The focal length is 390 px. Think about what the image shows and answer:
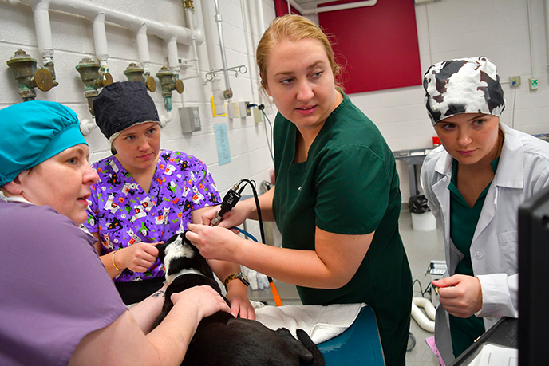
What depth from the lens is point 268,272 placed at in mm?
1126

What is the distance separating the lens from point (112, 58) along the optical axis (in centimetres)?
201

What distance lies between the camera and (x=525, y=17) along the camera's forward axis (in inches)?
185

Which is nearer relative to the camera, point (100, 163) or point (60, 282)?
point (60, 282)

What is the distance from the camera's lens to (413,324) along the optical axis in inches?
110

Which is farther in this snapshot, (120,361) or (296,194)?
(296,194)

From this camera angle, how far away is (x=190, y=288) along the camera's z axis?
46.1 inches

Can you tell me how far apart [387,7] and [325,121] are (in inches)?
181

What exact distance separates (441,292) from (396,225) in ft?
0.85

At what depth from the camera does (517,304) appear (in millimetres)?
379

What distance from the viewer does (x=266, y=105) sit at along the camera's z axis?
13.6ft

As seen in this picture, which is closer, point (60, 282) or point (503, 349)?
point (60, 282)

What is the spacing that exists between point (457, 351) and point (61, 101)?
186 cm

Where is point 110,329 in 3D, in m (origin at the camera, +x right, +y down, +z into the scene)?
(-0.28, 0.25, 0.67)

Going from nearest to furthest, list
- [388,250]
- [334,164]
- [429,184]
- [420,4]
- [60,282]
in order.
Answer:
[60,282] < [334,164] < [388,250] < [429,184] < [420,4]

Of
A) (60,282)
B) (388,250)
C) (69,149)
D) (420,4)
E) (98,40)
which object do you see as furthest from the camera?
(420,4)

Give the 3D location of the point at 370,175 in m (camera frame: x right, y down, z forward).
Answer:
(0.25, -0.02, 1.03)

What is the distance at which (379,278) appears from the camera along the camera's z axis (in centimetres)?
121

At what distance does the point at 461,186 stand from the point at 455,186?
3 centimetres

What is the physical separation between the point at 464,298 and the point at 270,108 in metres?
3.49

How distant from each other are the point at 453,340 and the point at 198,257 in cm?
97

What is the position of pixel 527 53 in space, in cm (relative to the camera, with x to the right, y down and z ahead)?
(305, -156, 477)

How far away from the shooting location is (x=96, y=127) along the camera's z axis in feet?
5.98
